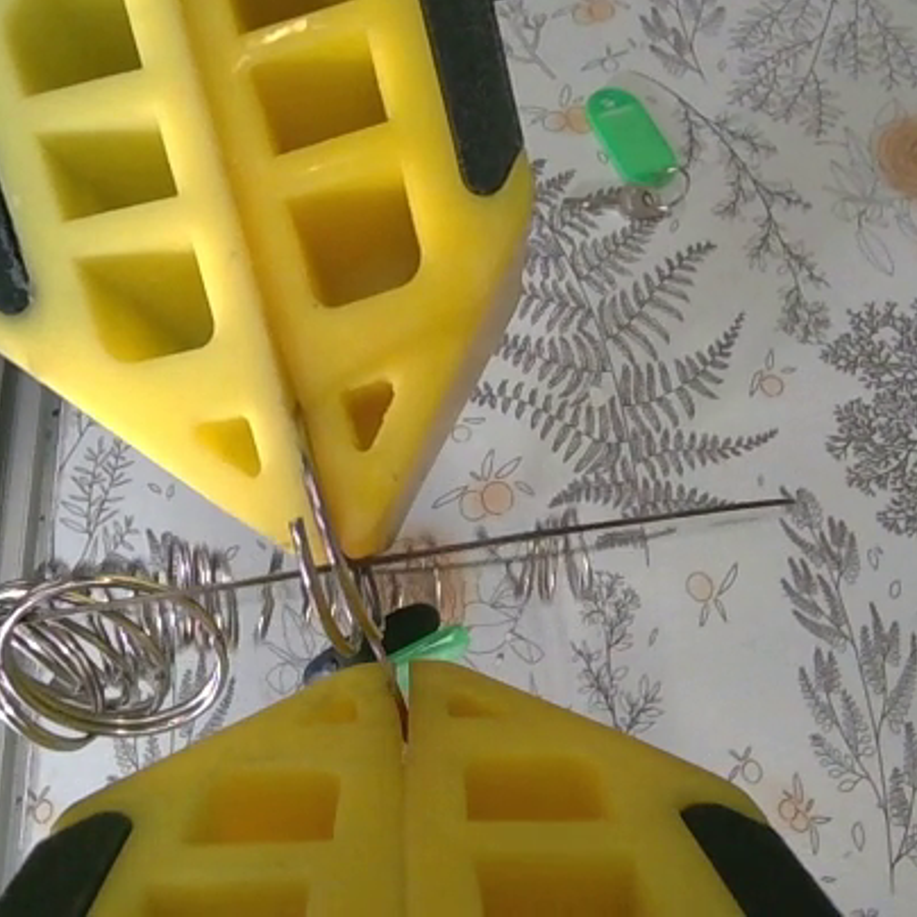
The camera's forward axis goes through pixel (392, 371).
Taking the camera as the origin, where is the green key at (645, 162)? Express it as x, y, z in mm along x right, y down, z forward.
94, -78, 330
